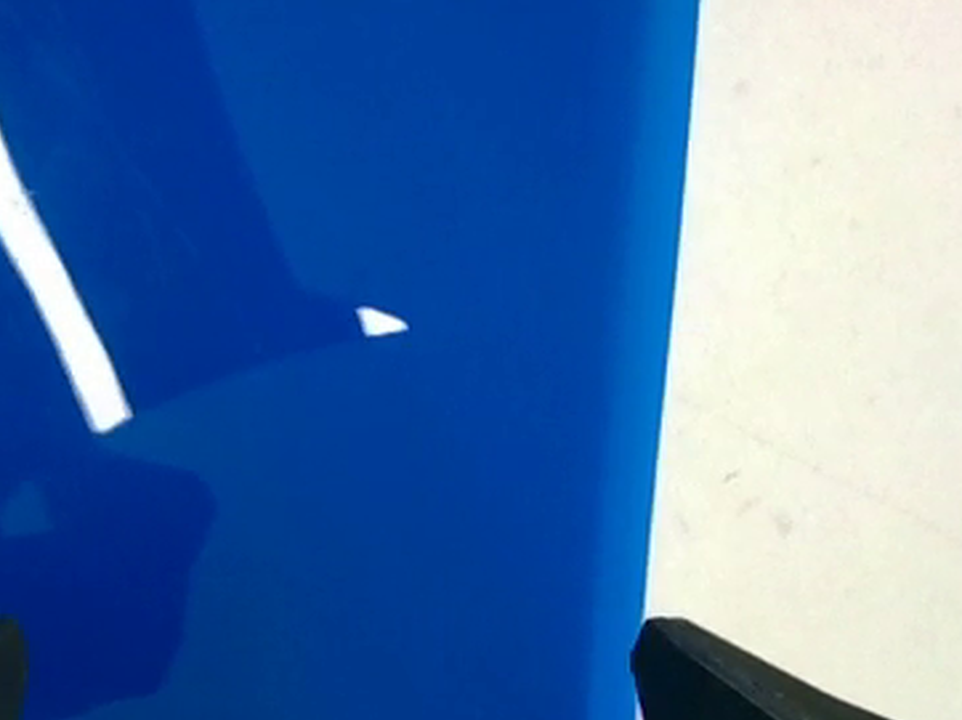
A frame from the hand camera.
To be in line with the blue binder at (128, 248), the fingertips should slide 0.045 m to the left.
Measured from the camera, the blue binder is 0.238 m away.
